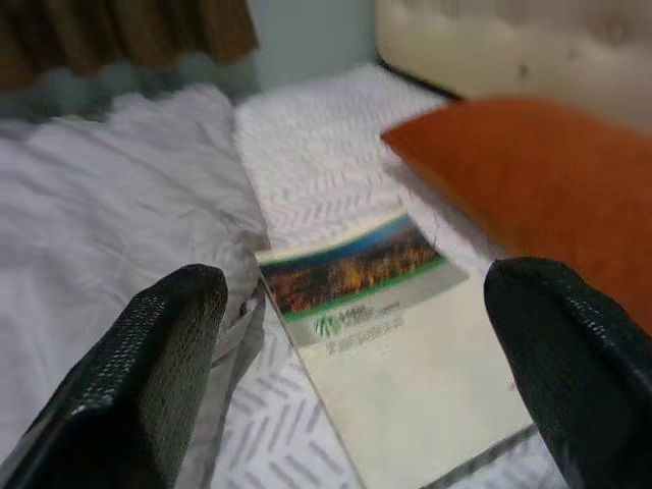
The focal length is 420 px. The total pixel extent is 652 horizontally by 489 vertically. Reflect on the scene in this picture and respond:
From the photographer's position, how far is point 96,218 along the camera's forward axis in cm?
54.4

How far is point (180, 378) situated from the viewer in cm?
7.4

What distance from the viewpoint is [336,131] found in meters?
0.751

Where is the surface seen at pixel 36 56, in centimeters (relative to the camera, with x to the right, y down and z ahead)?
(-55.9, -35.8, 77.7)

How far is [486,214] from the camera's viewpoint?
0.426 m

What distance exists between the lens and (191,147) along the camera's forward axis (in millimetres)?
685

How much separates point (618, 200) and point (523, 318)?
0.348 meters

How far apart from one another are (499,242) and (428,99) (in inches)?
19.59

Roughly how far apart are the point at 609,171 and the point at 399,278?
8.79 inches

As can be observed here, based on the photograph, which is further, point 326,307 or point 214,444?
point 326,307

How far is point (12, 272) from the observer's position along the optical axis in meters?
0.466

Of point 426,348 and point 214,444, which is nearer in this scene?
point 214,444

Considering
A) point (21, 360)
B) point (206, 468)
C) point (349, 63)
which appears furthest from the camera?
point (349, 63)

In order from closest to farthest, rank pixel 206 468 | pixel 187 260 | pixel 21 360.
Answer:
pixel 206 468
pixel 21 360
pixel 187 260

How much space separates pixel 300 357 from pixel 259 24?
802mm

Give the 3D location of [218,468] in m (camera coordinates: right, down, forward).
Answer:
(-0.082, 0.167, 0.304)

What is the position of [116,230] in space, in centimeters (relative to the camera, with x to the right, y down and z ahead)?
(-26.9, -1.7, 51.8)

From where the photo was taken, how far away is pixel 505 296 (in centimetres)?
9.3

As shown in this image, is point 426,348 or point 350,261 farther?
point 350,261

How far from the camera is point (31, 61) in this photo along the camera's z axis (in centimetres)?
76.7

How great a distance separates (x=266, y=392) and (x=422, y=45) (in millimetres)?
761

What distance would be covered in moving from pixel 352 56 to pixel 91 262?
800 mm

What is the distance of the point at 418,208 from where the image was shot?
1.771ft
